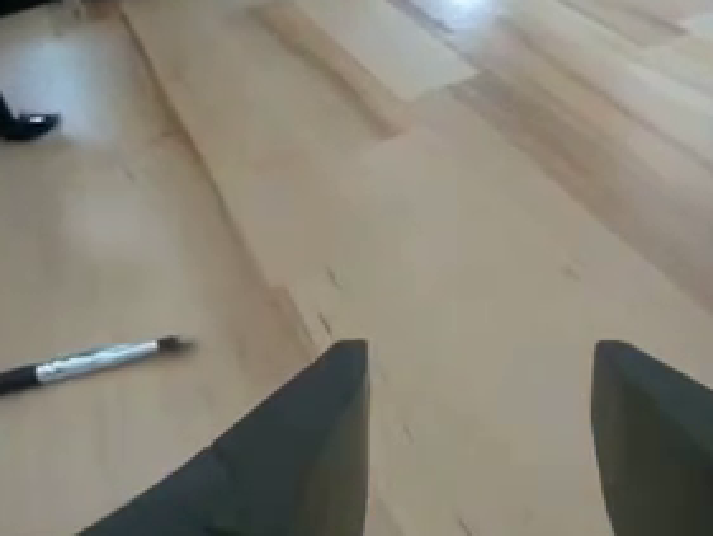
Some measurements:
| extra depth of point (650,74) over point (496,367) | 11.3 cm |
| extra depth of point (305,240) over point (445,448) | 8.6 cm |
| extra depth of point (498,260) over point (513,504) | 7.2 cm |
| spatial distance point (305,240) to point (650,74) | 17.4 cm |
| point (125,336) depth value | 28.8 cm |
